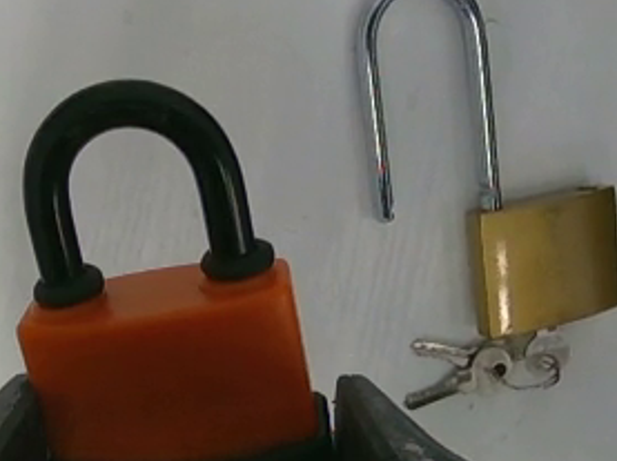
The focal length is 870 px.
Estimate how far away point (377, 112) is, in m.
0.286
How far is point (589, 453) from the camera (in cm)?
34.4
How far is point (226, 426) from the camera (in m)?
0.126
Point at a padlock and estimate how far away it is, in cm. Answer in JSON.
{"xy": [181, 408], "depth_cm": 12.5}
